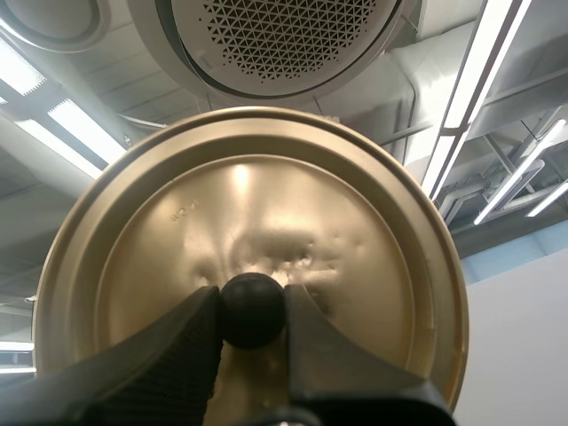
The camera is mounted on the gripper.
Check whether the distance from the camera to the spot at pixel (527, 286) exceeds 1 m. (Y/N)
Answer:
N
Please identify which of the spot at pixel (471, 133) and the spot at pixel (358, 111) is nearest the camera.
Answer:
the spot at pixel (358, 111)
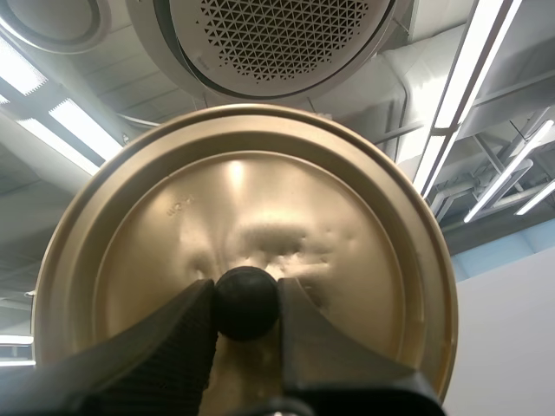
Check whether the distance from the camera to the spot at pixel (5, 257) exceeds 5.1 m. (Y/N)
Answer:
N
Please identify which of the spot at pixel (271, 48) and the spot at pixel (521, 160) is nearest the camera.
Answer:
the spot at pixel (271, 48)
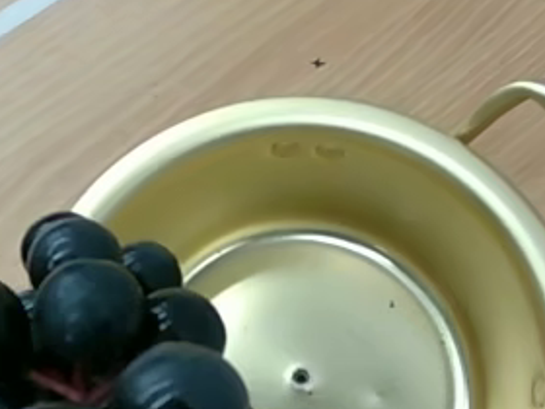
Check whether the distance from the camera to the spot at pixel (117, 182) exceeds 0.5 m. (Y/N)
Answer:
N
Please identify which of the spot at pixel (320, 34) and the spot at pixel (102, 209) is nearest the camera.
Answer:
the spot at pixel (102, 209)
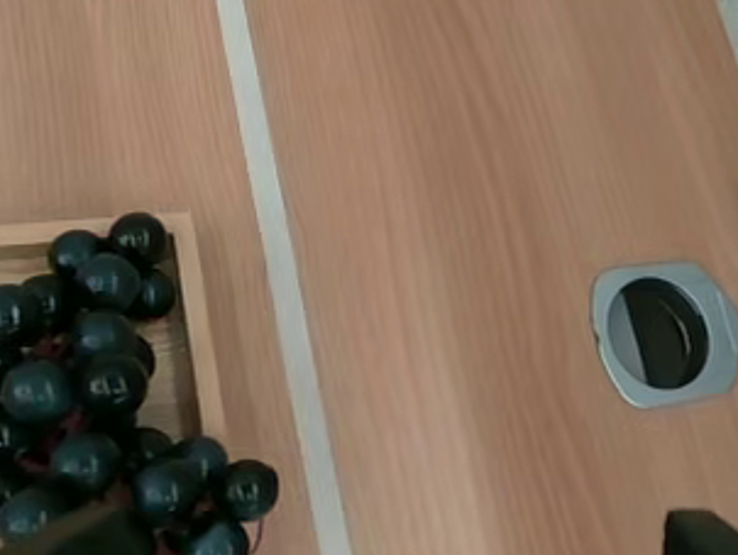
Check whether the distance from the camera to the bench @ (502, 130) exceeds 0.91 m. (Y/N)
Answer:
N
